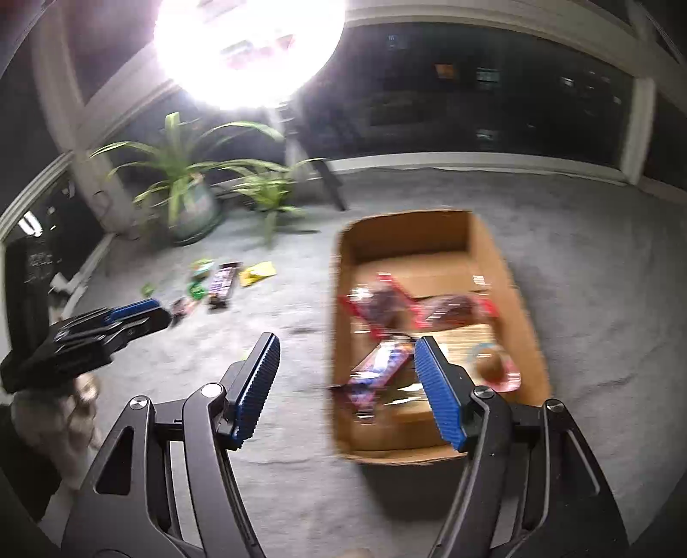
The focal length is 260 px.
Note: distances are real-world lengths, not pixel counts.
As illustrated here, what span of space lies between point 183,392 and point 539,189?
680 mm

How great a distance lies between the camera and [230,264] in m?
0.395

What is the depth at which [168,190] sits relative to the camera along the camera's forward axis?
1.416 ft

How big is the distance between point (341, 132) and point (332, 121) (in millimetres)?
33

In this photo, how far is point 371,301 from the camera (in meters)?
0.262

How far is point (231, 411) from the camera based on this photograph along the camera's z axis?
0.221ft

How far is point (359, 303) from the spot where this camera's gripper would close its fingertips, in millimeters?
128

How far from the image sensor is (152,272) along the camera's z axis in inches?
18.14

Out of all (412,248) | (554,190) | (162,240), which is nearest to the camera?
(412,248)

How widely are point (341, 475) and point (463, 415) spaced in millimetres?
188

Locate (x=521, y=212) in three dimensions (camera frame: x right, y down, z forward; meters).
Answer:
(0.297, -0.099, 0.364)

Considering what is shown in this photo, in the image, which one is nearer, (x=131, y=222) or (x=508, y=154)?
(x=508, y=154)

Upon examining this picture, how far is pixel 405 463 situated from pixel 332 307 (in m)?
0.149

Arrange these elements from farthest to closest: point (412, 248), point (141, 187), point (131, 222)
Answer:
point (131, 222) > point (141, 187) > point (412, 248)

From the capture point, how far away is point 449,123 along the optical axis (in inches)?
17.78

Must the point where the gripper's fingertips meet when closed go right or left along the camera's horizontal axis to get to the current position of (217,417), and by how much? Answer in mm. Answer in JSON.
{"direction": "left", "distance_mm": 39}

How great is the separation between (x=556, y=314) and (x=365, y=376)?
245mm

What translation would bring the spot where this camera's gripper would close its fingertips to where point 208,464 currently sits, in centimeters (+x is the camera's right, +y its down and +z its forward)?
(-3.3, 0.9, -8.6)

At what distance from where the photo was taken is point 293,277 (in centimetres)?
36.5

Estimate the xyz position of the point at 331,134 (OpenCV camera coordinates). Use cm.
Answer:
(-2.7, -29.3, 51.6)

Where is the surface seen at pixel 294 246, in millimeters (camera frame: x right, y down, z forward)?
(-78, -40, 411)

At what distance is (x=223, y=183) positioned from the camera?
61.7 cm

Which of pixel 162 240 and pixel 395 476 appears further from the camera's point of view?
pixel 162 240

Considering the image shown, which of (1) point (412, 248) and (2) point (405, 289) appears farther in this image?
(1) point (412, 248)

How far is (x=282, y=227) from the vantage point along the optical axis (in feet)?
1.483

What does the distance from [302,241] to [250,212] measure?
6.99 inches

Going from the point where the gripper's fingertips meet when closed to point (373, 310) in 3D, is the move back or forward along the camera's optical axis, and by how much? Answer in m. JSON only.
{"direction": "forward", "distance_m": 0.125}
